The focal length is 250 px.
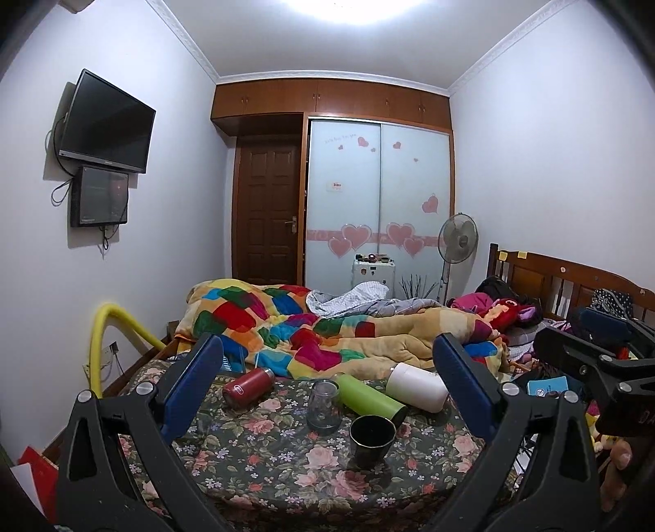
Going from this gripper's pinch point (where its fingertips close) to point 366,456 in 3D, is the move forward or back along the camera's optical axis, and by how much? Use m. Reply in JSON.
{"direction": "forward", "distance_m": 0.173}

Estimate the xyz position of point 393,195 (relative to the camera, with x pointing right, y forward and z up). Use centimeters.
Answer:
(64.4, 236.8, 67.5)

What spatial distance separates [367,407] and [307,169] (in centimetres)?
225.7

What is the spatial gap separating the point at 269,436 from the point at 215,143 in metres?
2.88

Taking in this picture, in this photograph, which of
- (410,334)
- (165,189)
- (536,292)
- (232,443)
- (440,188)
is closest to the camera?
(232,443)

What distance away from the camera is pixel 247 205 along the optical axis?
2.96 metres

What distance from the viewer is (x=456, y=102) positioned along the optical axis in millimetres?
2028

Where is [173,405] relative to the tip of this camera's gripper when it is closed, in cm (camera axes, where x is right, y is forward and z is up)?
(-5.4, -6.5, -1.5)

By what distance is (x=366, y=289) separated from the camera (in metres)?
1.34

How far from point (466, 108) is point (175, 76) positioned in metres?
2.65

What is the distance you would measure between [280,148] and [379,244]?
170.8 centimetres

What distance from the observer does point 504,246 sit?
5.109 ft

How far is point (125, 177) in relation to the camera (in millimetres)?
1027

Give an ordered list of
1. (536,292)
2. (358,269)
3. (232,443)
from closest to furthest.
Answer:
(232,443), (536,292), (358,269)

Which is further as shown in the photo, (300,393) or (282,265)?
(282,265)

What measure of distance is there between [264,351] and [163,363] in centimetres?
37.5

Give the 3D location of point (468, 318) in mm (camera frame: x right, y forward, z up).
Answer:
(567, 895, -221)

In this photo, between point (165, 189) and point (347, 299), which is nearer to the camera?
point (347, 299)

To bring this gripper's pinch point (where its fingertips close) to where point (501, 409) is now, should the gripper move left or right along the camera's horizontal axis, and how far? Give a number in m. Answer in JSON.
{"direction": "right", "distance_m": 0.060}

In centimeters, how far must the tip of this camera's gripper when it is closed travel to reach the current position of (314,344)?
78.9

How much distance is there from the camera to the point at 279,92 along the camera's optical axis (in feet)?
7.03

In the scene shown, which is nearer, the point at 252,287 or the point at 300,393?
the point at 300,393

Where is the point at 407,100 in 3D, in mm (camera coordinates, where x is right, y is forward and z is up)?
(848, 2181, 1737)

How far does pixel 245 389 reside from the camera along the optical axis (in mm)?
467

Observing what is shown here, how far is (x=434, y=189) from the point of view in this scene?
235.6 cm

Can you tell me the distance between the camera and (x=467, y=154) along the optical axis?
79.61 inches

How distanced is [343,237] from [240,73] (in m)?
2.14
